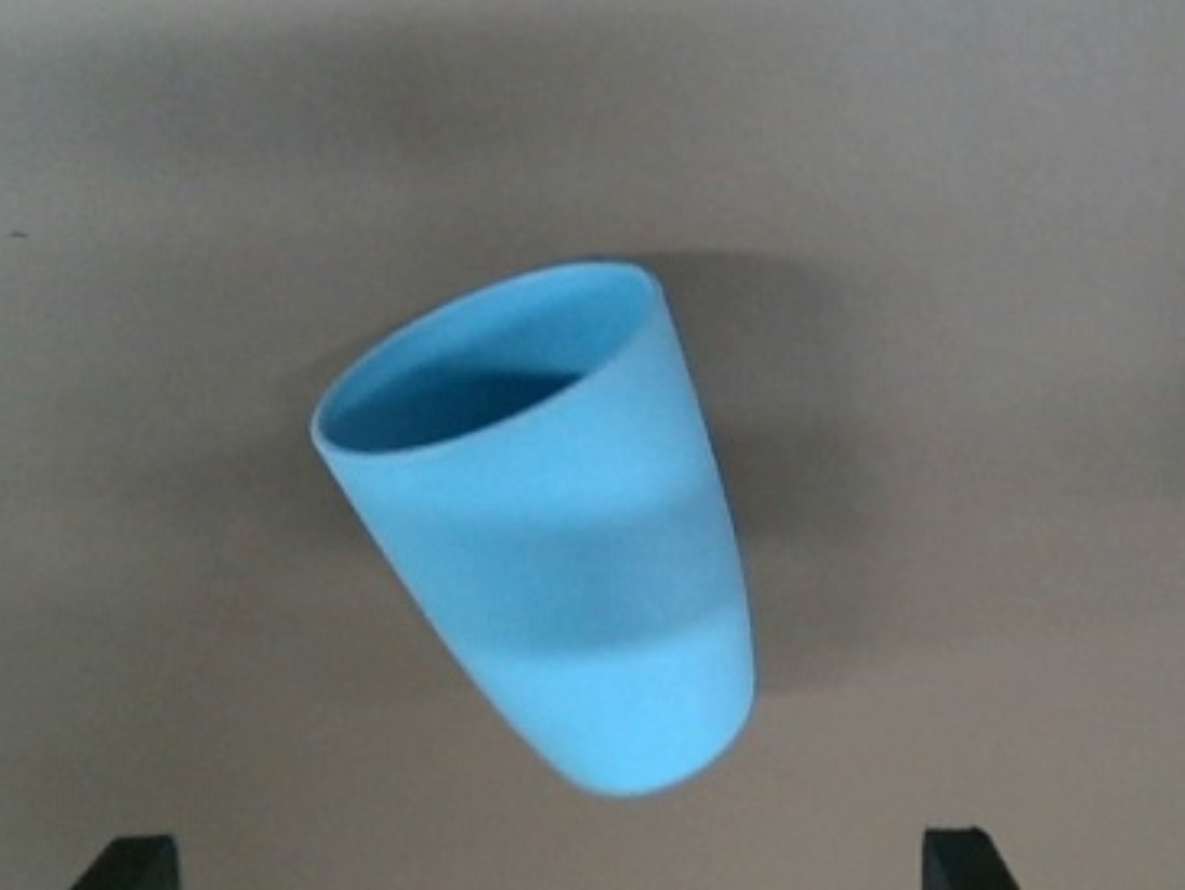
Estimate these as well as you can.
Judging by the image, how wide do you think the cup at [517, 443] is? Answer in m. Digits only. 0.068
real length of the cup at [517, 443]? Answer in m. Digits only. 0.116
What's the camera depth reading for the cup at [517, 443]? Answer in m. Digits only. 0.232
